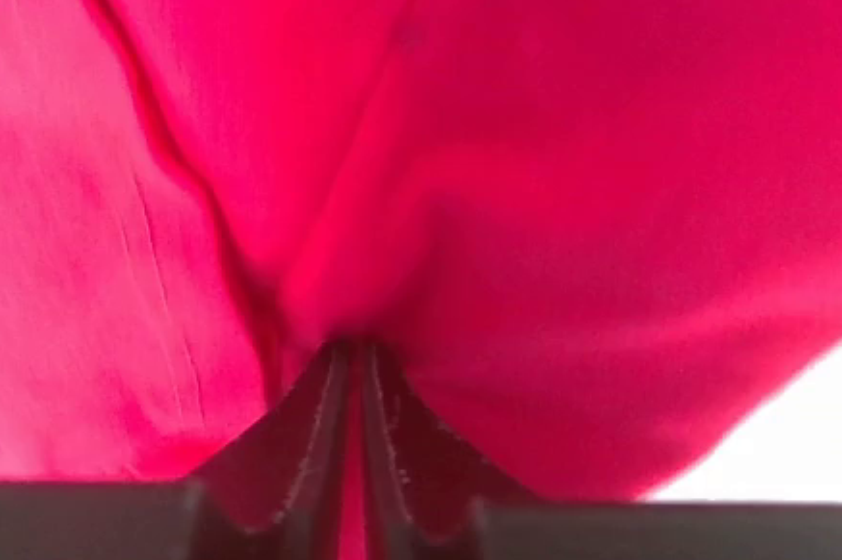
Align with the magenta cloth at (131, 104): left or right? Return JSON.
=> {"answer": "left"}
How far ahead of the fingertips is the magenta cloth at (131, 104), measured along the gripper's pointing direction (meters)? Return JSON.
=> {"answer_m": 0.029}
